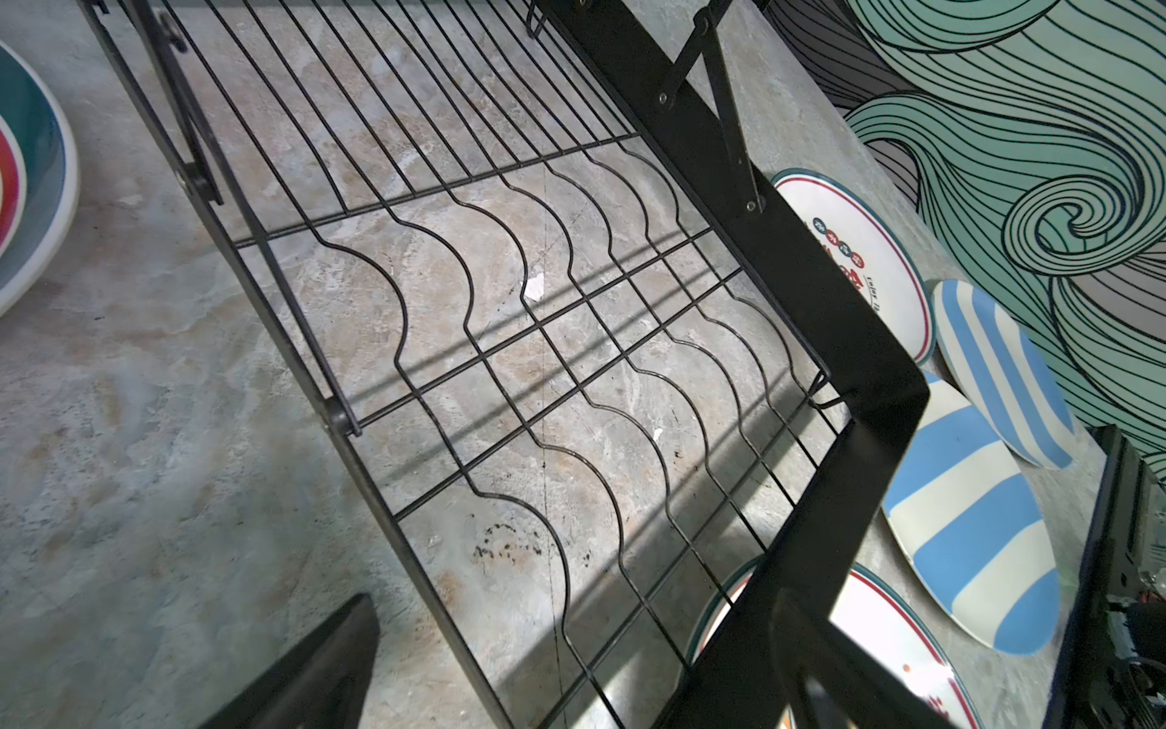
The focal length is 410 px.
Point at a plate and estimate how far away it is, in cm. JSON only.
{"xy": [844, 223], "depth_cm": 42.3}
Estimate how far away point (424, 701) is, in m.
0.154
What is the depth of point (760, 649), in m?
0.173
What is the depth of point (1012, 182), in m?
0.502
